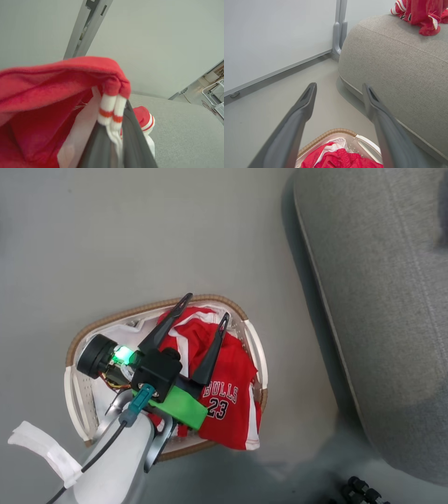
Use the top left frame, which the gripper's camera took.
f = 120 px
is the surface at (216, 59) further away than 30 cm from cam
Yes
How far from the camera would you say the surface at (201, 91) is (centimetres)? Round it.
247 cm
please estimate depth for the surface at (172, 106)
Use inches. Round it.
18 in
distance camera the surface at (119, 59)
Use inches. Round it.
22 in
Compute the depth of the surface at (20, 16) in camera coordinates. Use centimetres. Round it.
33 cm
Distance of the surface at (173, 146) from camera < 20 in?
Yes
